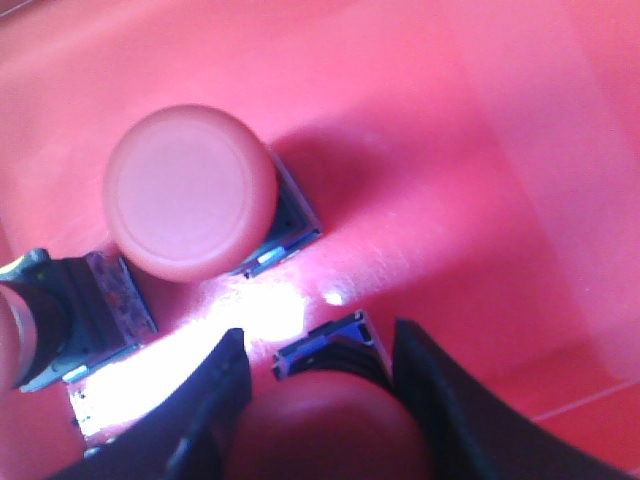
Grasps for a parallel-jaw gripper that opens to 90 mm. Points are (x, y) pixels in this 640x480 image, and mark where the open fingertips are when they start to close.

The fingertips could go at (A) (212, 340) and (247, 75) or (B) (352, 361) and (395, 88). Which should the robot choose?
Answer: A

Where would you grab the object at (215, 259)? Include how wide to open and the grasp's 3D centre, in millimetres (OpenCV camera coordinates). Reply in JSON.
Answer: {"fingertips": [[186, 313], [262, 99]], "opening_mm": 61, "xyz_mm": [-25, -6, 133]}

